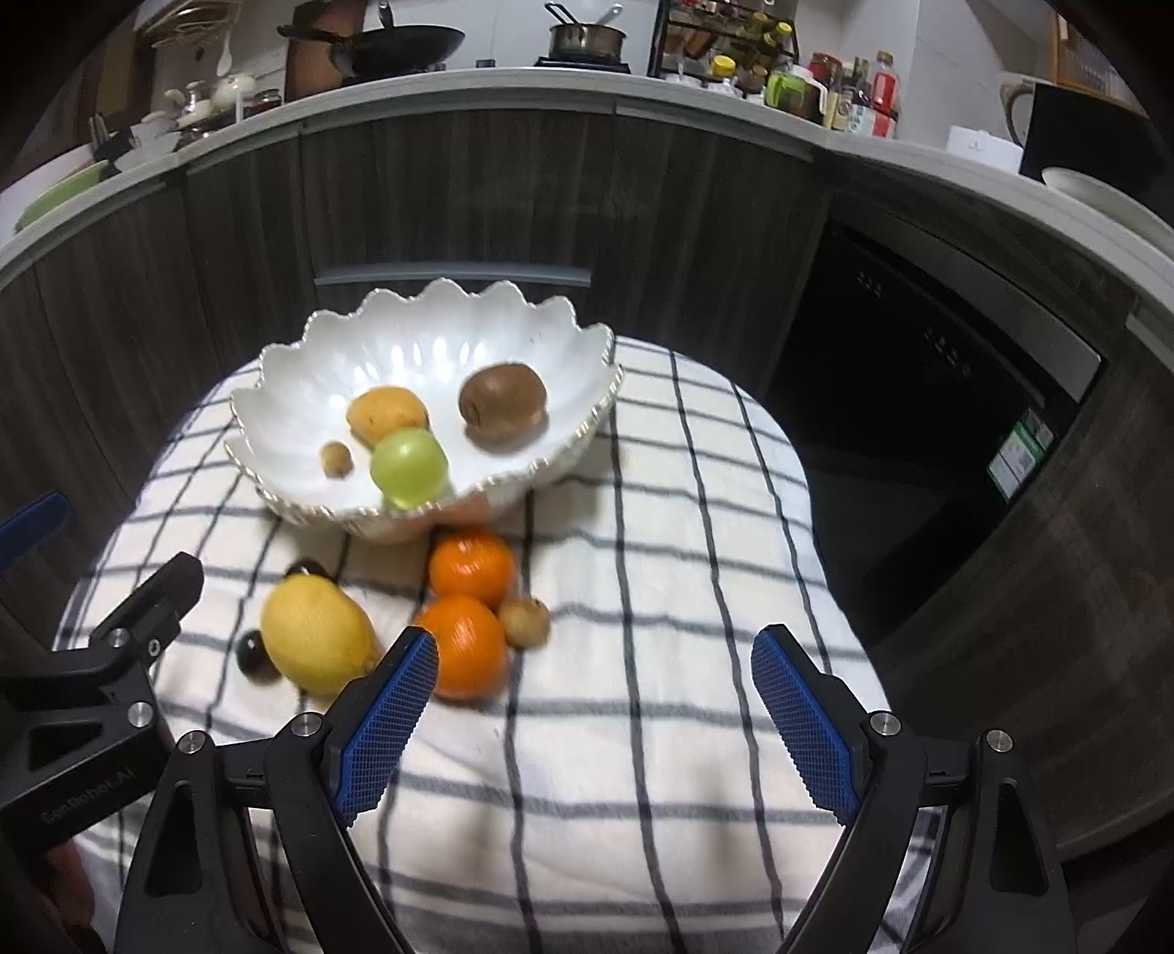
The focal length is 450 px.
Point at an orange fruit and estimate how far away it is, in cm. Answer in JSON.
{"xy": [467, 630], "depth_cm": 19.0}
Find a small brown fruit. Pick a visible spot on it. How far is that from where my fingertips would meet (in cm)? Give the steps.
Where the fingertips would meet: pixel (598, 629), depth ≈ 12.9 cm
Small brown fruit: pixel (523, 617), depth ≈ 21.7 cm
Forward = object depth − fingertip depth = 21.7 − 12.9 = 8.8 cm
Right of the fingertips ≈ -3.6 cm
Down from the fingertips ≈ 1.9 cm
Straight-line distance = √(forward² + right² + down²) = √(8.8² + (-3.6)² + 1.9²) = 9.7 cm
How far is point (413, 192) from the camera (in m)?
0.631
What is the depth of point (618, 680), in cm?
21.9
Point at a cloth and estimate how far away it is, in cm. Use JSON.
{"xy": [621, 803], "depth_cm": 17.5}
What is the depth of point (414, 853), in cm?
14.3
